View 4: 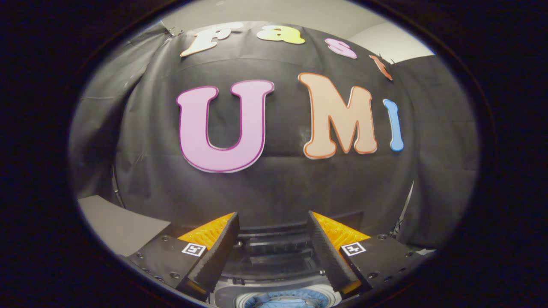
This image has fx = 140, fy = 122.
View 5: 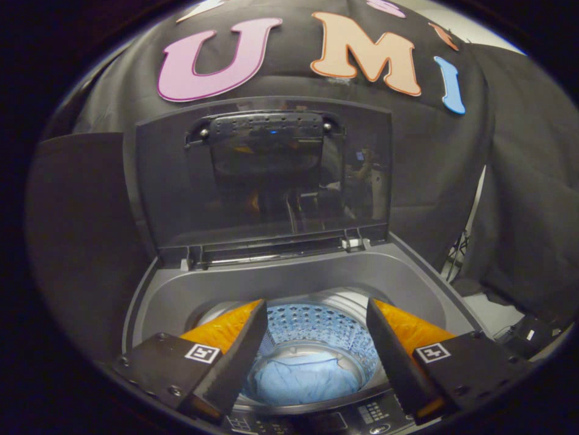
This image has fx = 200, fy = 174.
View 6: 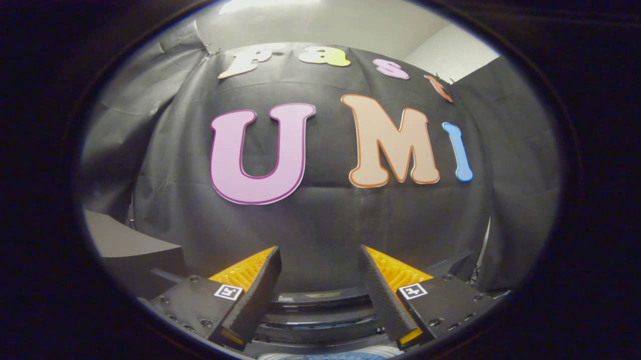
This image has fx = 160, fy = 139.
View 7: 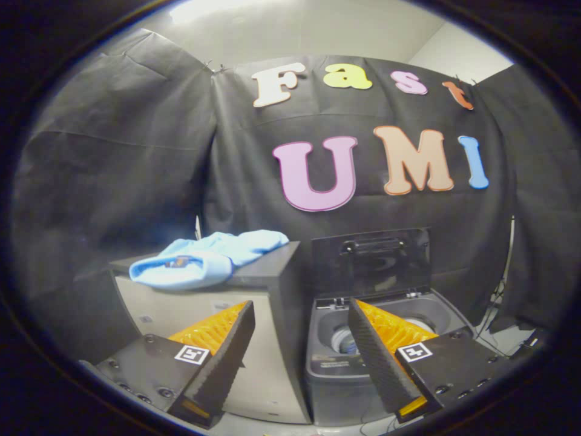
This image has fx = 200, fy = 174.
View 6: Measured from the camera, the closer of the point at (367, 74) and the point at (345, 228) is the point at (345, 228).
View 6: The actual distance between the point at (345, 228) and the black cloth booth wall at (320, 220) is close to 5.9 cm.
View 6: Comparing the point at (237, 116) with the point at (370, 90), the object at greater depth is the point at (370, 90).
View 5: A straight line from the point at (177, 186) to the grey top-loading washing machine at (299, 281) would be 21.8 cm long.
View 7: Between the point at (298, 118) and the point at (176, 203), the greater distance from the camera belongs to the point at (298, 118).
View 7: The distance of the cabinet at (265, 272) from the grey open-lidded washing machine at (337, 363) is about 24.5 cm.
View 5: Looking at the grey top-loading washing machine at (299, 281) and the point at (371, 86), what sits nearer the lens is the grey top-loading washing machine at (299, 281).
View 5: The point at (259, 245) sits 27.9 cm from the camera.
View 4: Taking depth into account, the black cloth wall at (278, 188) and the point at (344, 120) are 33.2 cm apart.
